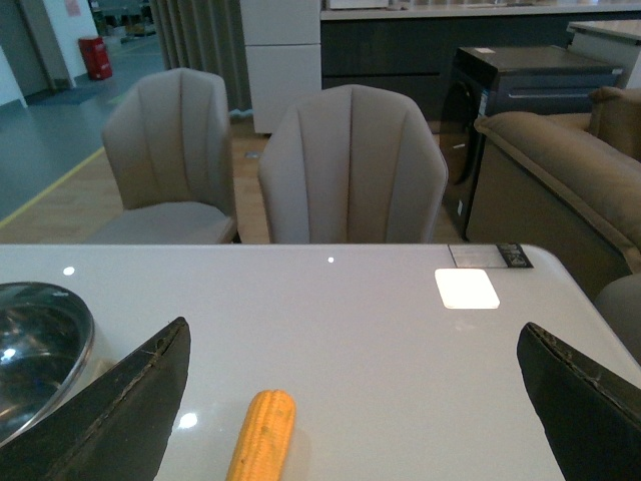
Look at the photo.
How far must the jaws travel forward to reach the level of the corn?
0.162 metres
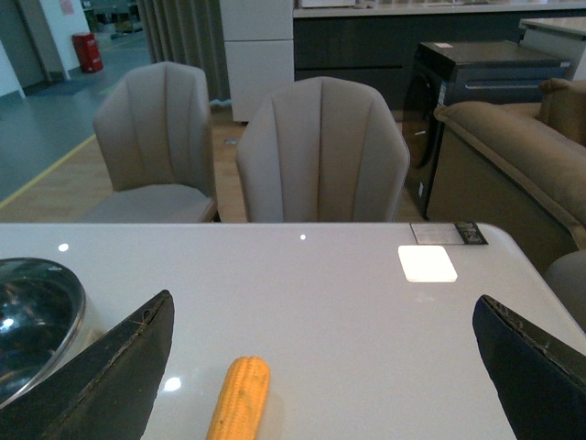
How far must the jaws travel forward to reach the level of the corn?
0.160 metres
